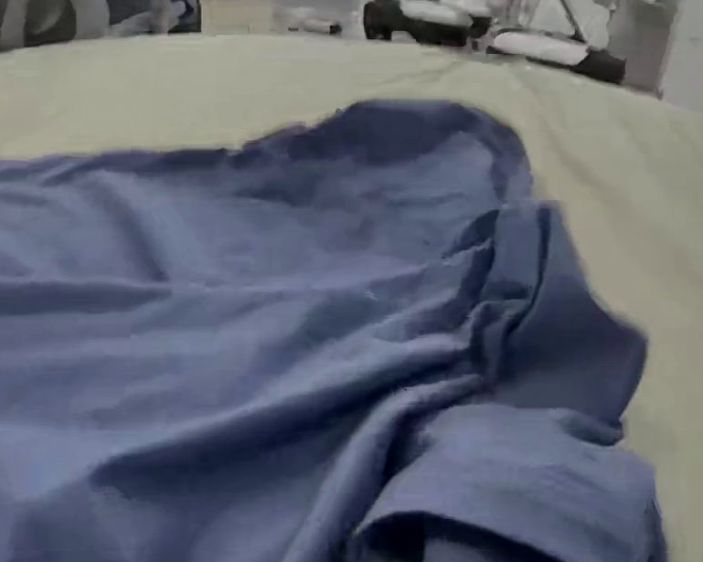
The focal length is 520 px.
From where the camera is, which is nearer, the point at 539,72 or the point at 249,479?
the point at 249,479

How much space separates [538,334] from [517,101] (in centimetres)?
46.4

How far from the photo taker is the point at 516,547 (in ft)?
0.323

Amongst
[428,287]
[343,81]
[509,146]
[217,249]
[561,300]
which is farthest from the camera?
[343,81]

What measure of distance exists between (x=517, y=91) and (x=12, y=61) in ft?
2.702

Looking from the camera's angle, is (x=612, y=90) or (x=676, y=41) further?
(x=676, y=41)

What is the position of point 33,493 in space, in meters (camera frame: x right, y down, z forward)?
(-0.092, 0.055, 0.122)

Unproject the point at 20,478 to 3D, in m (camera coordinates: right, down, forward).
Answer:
(-0.099, 0.053, 0.126)

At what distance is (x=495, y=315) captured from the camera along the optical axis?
16.2cm

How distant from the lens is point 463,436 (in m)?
0.123

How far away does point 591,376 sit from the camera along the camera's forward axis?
5.92 inches

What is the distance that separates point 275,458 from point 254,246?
120 mm

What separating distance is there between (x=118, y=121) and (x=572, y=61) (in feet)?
7.941

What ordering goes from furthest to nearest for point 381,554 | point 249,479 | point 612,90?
1. point 612,90
2. point 249,479
3. point 381,554

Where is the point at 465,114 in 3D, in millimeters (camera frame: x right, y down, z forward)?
(73, -111, 330)

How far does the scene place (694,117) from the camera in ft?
2.229

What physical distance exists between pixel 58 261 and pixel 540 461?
0.727ft

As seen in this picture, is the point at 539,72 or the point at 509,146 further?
the point at 539,72

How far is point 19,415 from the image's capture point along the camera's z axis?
0.150 m

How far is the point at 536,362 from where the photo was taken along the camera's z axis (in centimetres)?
15.7

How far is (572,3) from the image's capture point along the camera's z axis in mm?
2272

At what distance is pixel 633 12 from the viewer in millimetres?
2620

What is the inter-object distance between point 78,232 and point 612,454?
0.254 meters
